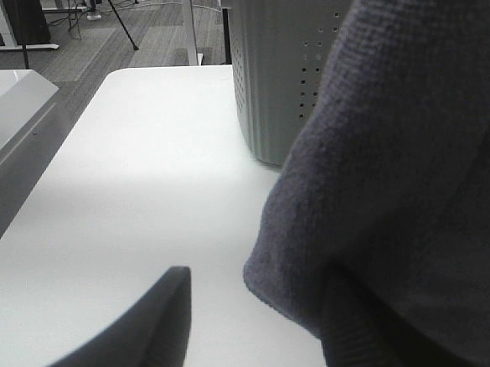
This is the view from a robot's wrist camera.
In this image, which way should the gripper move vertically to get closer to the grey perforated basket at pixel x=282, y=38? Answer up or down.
Up

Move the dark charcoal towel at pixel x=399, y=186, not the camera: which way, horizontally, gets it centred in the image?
Left

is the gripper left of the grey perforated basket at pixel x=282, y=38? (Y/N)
Y

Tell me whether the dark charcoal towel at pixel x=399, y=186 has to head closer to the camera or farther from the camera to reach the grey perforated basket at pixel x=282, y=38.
Farther

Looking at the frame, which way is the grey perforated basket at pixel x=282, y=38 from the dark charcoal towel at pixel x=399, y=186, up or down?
Up

